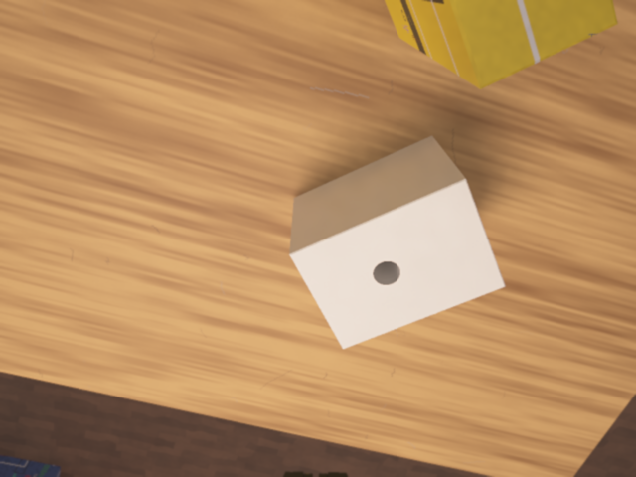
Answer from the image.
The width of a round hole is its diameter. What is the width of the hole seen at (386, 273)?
1.2 centimeters

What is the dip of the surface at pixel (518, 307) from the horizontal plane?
0°

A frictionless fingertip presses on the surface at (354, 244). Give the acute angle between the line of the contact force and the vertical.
0°

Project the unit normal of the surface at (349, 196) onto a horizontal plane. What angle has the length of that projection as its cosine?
0°

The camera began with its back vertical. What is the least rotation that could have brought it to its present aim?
64°

